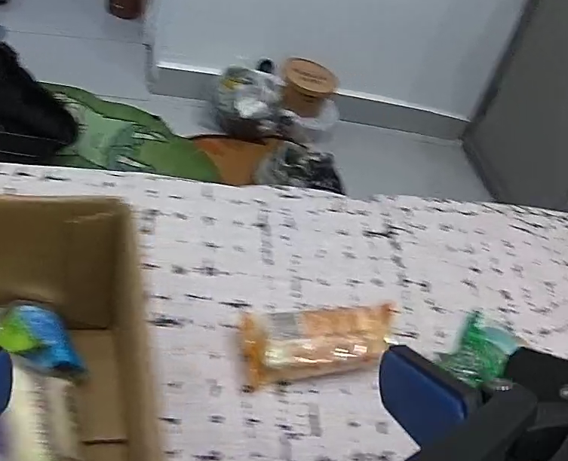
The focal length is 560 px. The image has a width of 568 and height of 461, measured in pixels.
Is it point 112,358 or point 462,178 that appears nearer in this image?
point 112,358

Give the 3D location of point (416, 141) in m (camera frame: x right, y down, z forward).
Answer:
(0.378, -0.245, 1.541)

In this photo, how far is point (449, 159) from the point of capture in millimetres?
1536

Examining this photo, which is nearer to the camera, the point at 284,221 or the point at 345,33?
the point at 284,221

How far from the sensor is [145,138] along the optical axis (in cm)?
117.4

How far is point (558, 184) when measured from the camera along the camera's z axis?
4.063 ft

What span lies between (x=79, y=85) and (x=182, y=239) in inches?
41.83

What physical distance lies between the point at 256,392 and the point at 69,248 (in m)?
0.134

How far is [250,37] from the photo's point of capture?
1.320m

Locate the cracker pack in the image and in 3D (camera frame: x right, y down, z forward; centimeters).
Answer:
(314, 343), at (1.8, 6.4, 31.5)

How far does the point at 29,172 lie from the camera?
36.6cm

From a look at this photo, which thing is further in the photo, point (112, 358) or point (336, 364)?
point (336, 364)

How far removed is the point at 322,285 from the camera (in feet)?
1.249

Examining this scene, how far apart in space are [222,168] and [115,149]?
0.230 metres

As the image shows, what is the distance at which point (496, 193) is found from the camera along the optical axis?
4.792 ft

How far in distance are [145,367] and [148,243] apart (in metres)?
0.176

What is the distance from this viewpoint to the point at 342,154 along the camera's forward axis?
1.384m

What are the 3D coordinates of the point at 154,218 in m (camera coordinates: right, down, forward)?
(-0.088, -0.008, 0.374)
